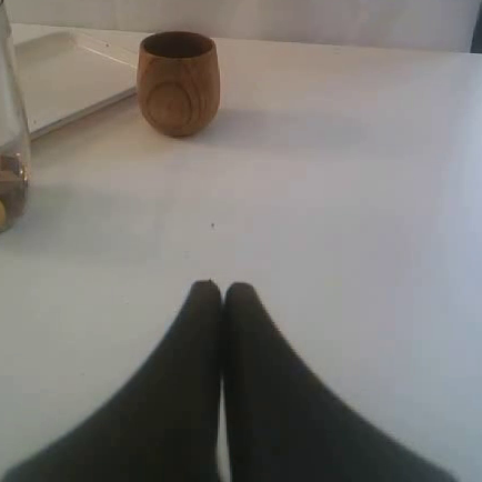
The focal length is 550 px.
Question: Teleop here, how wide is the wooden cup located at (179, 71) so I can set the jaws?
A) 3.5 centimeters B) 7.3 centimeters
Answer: B

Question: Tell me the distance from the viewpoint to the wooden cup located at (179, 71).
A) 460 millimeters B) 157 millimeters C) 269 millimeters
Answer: A

